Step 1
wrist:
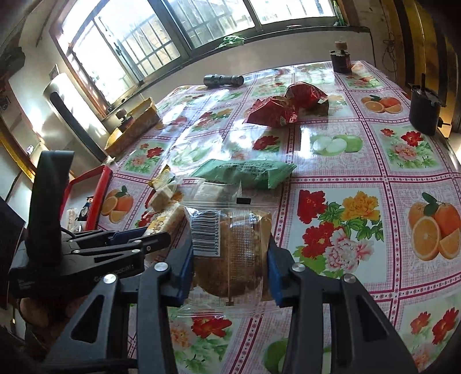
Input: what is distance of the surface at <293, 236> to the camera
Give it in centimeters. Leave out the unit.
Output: 15.7
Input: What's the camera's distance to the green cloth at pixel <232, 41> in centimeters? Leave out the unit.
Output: 88.4
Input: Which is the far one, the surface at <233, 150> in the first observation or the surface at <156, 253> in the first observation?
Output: surface at <233, 150> in the first observation
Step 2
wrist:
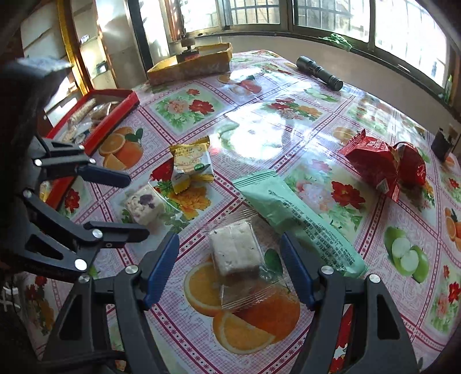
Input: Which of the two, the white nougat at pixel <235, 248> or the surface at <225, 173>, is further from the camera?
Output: surface at <225, 173>
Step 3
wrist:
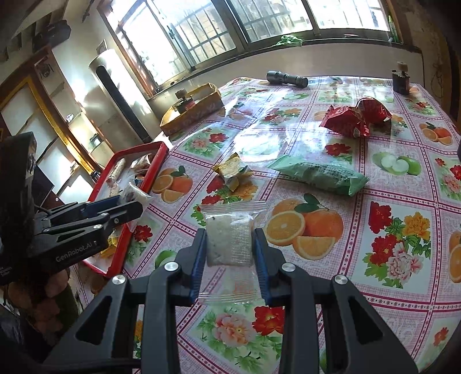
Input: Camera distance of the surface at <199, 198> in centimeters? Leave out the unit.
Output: 28.7
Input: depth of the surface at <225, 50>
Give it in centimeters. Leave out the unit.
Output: 129.0
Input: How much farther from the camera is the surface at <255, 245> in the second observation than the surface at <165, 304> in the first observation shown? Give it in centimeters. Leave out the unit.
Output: 5.6
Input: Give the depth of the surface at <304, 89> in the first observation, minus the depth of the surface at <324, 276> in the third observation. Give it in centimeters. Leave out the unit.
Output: 11.5
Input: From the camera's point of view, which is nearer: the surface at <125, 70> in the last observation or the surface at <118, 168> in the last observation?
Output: surface at <118, 168> in the last observation
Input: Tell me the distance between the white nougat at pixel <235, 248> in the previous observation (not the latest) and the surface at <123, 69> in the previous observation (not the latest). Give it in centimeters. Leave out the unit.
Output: 230.4
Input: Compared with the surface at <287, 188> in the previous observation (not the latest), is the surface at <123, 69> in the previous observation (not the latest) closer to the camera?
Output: No.
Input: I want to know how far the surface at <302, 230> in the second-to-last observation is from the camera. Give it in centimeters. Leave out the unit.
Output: 11.7
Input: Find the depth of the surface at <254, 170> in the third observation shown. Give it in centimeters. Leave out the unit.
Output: 27.8
